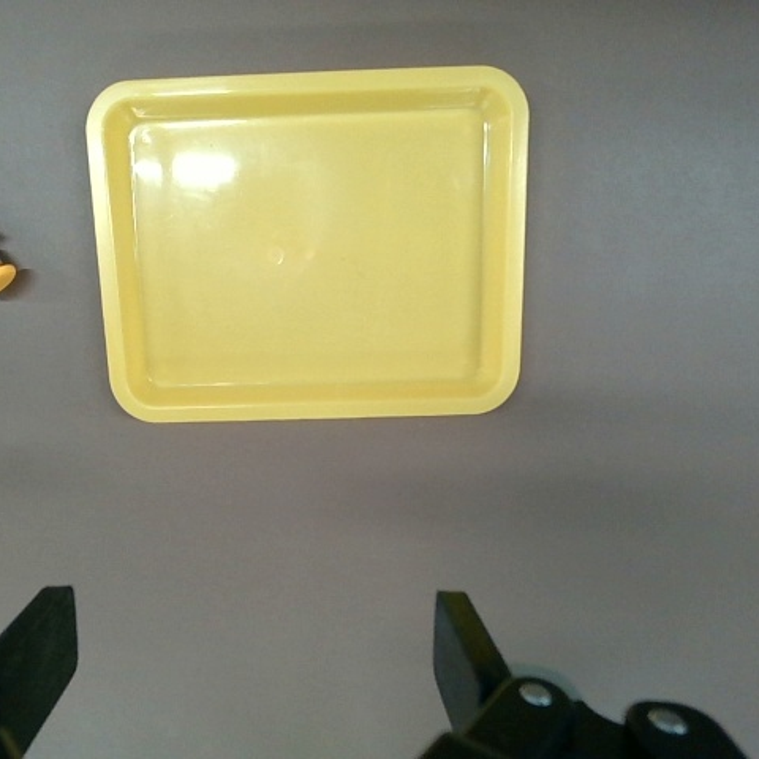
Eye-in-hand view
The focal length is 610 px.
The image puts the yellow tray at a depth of 50.2 cm.
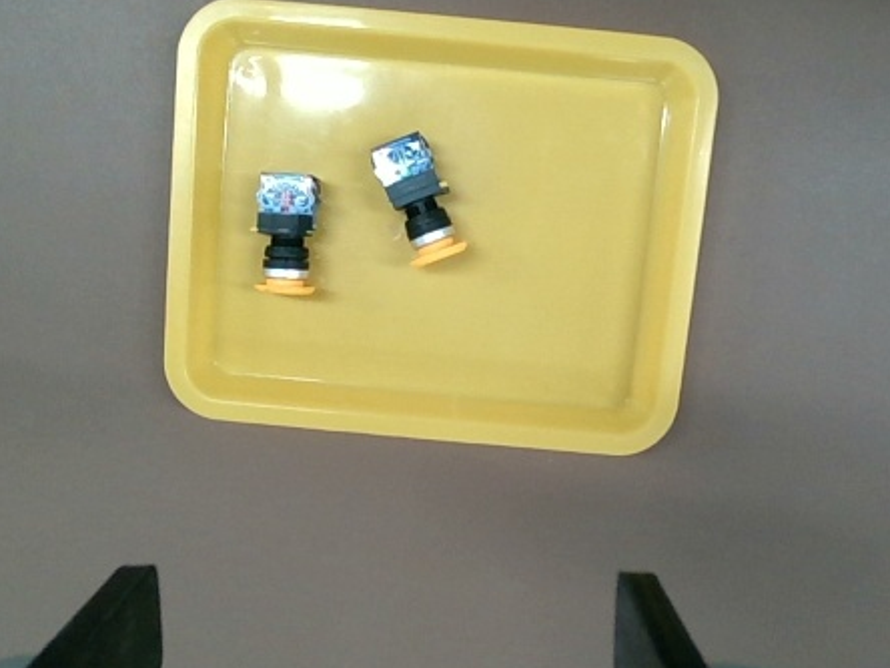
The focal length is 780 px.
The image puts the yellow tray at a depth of 52.7 cm.
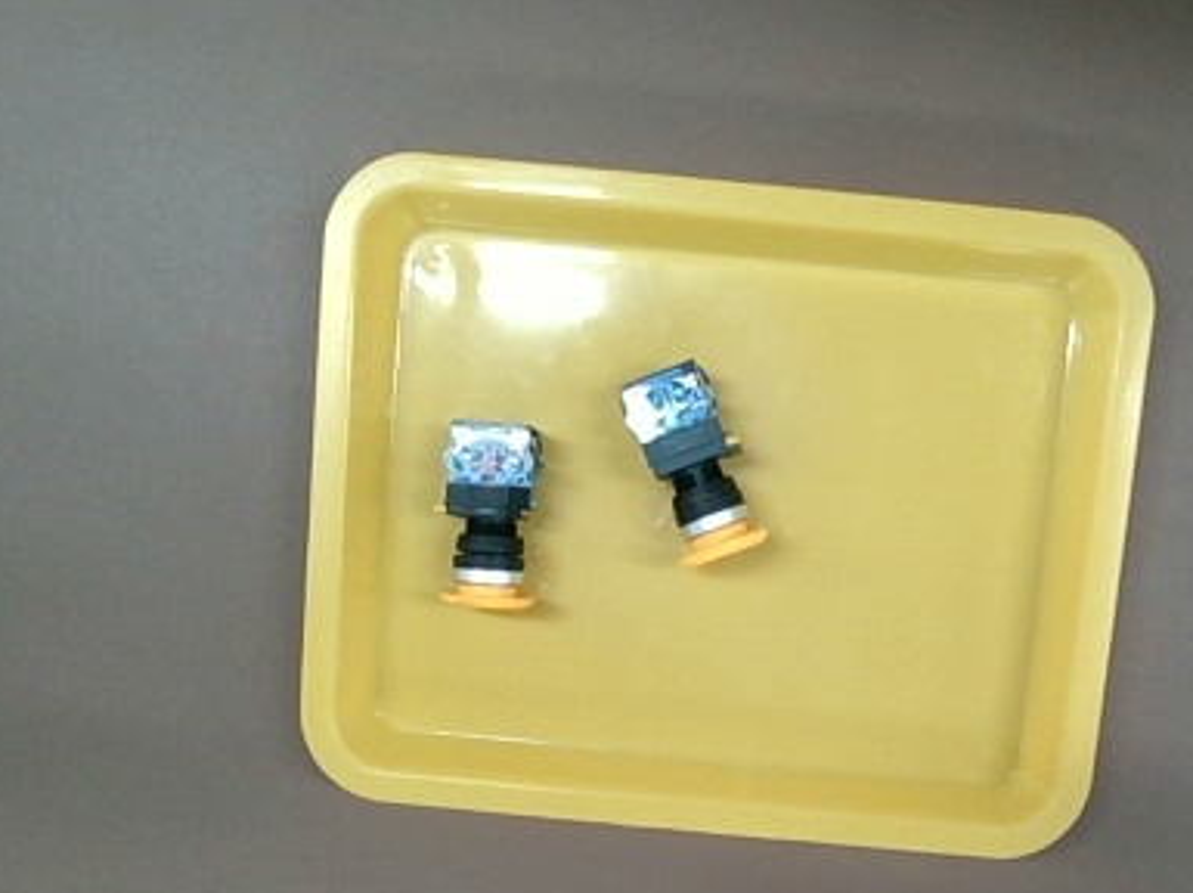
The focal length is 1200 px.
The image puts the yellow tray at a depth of 53.0 cm.
